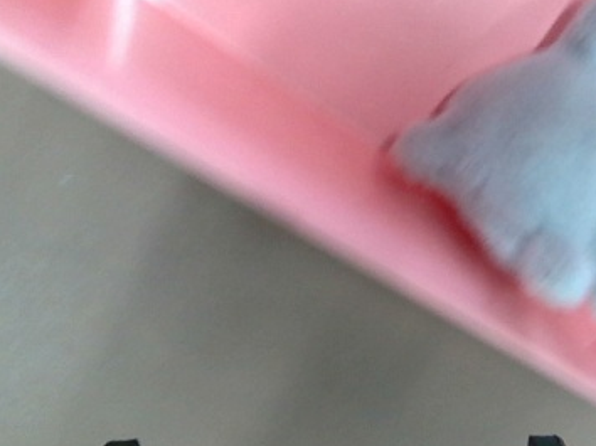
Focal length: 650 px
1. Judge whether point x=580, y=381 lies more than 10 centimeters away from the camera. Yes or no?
Yes.
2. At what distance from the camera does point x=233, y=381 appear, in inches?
It's roughly 13.6 inches from the lens.
